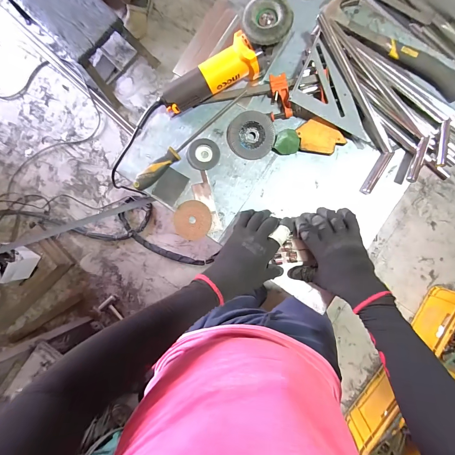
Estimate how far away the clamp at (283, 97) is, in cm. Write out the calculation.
Opposite edges: (277, 75), (284, 118)
Physical span ≈ 9.1 cm
Span in pixels = √((284 − 277)² + (118 − 75)²) = 44 px
Focal length ≈ 260 px
Distance from the camera = focal length × physical span / span in pixels = 260 × 9.1 / 44 = 53.8 cm
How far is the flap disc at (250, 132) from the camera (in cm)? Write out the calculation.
Opposite edges: (250, 110), (250, 160)
Physical span ≈ 10.5 cm
Span in pixels = 160 − 110 = 50 px
Distance from the camera = focal length × physical span / span in pixels = 260 × 10.5 / 50 = 54.6 cm
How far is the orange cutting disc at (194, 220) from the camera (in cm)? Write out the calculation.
Opposite edges: (192, 199), (192, 240)
Physical span ≈ 8.8 cm
Span in pixels = 240 − 199 = 41 px
Distance from the camera = focal length × physical span / span in pixels = 260 × 8.8 / 41 = 55.8 cm
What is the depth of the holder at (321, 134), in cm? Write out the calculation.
Opposite edges: (296, 132), (347, 141)
Physical span ≈ 10.6 cm
Span in pixels = √((347 − 296)² + (141 − 132)²) = 52 px
Distance from the camera = focal length × physical span / span in pixels = 260 × 10.6 / 52 = 53.0 cm
